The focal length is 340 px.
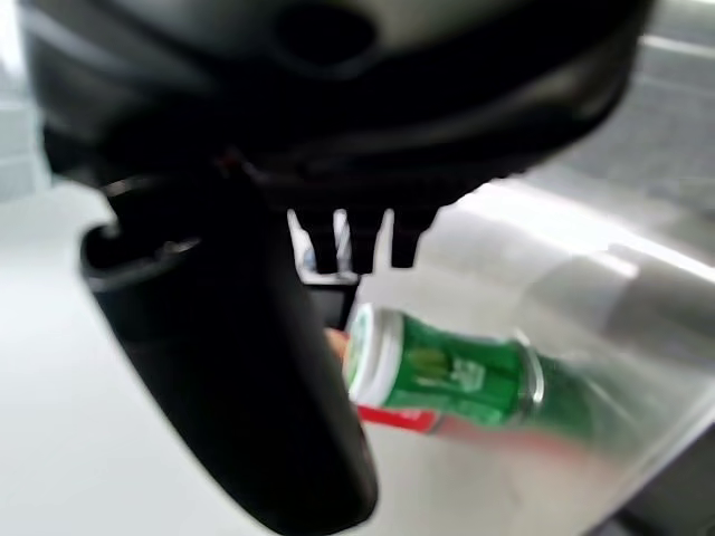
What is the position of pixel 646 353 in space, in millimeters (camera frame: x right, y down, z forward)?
(156, 39, 180)

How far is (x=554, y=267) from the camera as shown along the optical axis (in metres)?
0.243

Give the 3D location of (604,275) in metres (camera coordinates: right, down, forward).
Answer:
(0.157, -0.003, 0.212)

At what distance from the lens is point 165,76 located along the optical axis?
47 mm

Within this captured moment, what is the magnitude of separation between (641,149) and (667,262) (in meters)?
0.081

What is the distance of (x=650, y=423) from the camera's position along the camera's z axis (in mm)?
167

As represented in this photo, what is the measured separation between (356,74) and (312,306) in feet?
0.151

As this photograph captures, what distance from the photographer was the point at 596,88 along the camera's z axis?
1.88 inches

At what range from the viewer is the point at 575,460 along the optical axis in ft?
0.626

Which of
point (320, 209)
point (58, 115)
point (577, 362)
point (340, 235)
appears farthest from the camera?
point (577, 362)

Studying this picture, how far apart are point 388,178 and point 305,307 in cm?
3.1

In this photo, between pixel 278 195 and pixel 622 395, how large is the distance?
0.212m

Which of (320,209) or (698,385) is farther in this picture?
(698,385)

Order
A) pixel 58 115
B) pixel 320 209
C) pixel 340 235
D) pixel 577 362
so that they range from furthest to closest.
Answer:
pixel 577 362 > pixel 340 235 > pixel 320 209 > pixel 58 115

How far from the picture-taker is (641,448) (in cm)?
16.7

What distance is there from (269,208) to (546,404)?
20.0 centimetres

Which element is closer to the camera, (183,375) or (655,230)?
(183,375)

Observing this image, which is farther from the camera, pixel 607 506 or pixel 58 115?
pixel 607 506

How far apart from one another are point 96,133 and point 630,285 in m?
0.251

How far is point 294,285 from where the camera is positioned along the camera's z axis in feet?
0.224

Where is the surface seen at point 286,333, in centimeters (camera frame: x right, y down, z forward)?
(-1.3, 1.0, 6.4)

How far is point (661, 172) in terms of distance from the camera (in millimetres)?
206

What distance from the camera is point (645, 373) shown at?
17.7 cm
